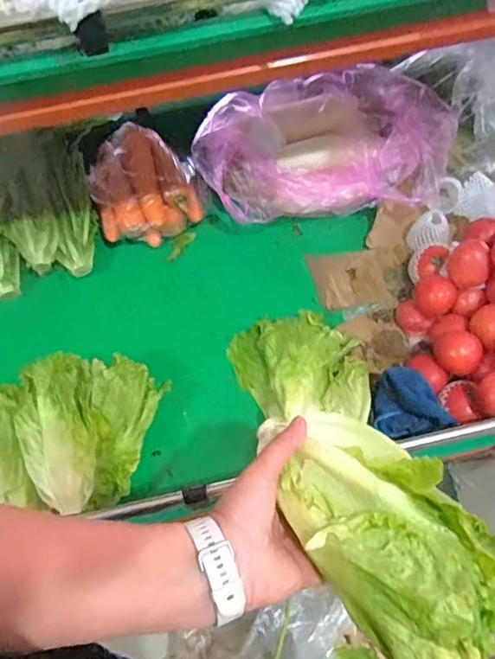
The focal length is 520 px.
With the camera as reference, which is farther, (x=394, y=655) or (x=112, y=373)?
(x=112, y=373)

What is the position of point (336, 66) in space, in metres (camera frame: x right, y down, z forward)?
(0.163, -0.483, 0.960)

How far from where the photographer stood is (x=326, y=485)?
1.354 ft

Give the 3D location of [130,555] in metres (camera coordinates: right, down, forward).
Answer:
(-0.076, 0.147, 0.341)

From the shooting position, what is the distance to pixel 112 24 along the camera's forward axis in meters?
0.51

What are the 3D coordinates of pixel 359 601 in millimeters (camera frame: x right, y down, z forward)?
(76, 185, 356)

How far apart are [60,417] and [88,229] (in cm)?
41.2

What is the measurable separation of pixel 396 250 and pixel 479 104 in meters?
0.30

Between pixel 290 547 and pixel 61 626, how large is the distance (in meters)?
0.18

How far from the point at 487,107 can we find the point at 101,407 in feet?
2.75

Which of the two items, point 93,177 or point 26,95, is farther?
point 93,177

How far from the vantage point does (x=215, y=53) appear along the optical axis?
55.9cm

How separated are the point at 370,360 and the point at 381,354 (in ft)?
0.09

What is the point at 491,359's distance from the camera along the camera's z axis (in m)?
0.79

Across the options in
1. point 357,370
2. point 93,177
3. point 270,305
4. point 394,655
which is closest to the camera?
point 394,655

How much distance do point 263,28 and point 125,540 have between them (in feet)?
1.64

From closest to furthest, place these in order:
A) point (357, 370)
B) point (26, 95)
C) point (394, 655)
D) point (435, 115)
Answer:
point (394, 655) < point (26, 95) < point (357, 370) < point (435, 115)

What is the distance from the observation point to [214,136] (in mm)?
904

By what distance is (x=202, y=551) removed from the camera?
34.6 centimetres

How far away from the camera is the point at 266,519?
384 mm

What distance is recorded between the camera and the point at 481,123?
917 millimetres

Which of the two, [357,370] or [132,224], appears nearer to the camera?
[357,370]

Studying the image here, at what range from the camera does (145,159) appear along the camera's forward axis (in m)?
1.02
